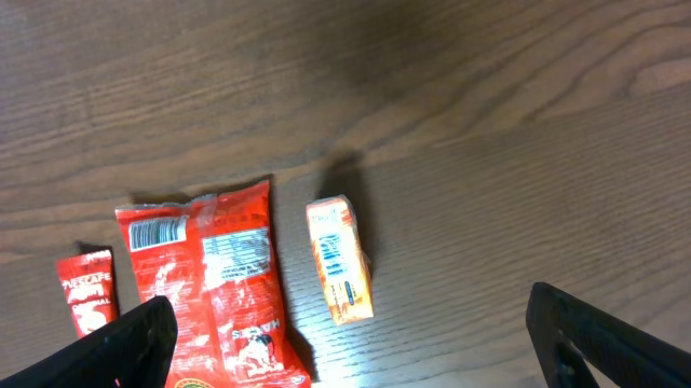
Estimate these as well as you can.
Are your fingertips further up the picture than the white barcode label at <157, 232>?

no

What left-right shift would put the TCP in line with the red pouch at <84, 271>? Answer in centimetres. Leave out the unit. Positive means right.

-19.3

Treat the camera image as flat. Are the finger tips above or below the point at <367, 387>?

above

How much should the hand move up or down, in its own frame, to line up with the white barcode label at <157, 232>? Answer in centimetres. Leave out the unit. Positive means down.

5.1

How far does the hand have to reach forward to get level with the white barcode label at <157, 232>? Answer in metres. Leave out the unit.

0.130

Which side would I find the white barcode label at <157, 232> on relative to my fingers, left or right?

left

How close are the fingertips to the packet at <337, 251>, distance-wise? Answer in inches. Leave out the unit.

4.4

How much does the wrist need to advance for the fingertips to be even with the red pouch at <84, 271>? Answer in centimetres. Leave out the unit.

13.8

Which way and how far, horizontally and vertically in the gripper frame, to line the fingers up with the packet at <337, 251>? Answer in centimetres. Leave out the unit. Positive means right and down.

-0.4, 4.7

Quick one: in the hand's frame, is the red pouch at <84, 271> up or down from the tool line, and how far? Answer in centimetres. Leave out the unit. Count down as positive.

8.9

